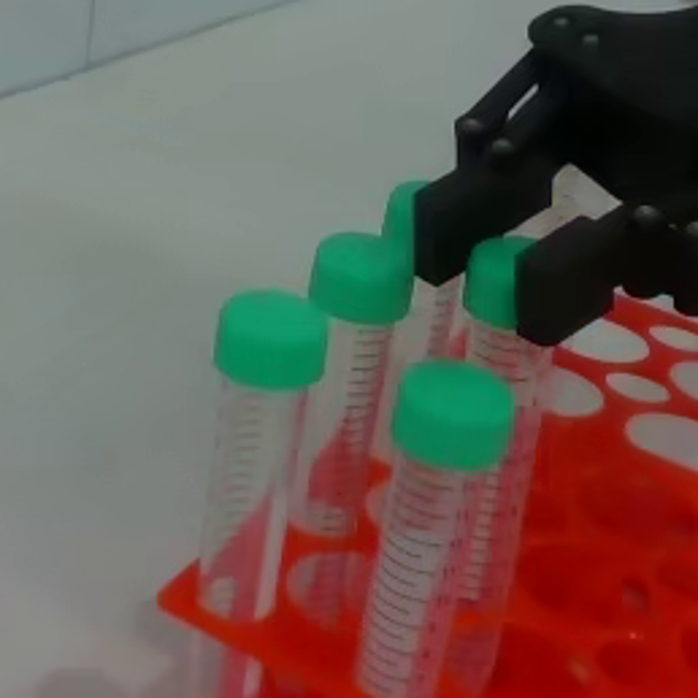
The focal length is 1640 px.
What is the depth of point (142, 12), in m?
0.756
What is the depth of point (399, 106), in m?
0.744
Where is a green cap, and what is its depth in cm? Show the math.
Location: (271, 347)
Endpoints: (217, 340), (326, 340)
Span in the image = 326 − 217 = 109 px
Real span ≈ 2.0 cm
Depth = focal length × real span / span in the image = 1640 × 2.0 / 109 = 30.1 cm
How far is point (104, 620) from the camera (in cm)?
40.5
